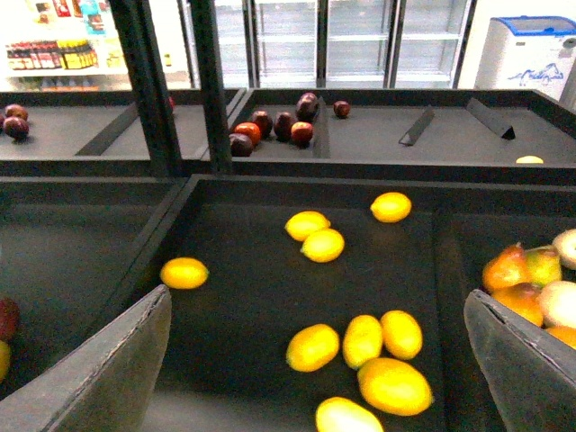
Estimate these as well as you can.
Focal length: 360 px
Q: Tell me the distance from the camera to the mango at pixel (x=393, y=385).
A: 17.7 in.
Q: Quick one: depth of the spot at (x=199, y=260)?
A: 29.6 in.
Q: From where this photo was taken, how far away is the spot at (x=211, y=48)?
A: 29.4 in.
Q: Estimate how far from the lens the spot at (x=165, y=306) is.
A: 3.7 in.
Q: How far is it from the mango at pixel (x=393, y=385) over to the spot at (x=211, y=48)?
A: 27.8 in.
